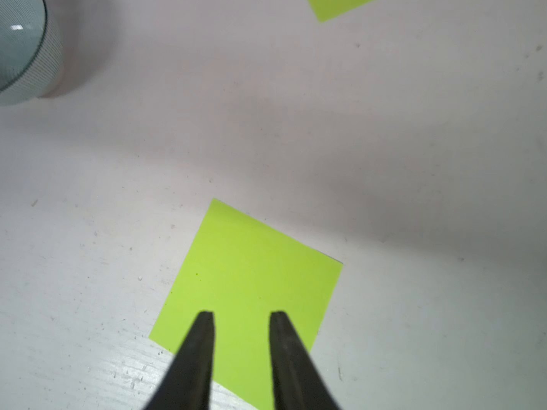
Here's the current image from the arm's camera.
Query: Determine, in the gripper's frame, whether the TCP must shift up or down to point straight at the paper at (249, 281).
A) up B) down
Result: B
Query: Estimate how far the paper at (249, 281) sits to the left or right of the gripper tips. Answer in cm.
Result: 0.7 centimeters to the right
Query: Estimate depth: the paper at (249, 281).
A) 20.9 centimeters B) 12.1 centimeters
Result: A
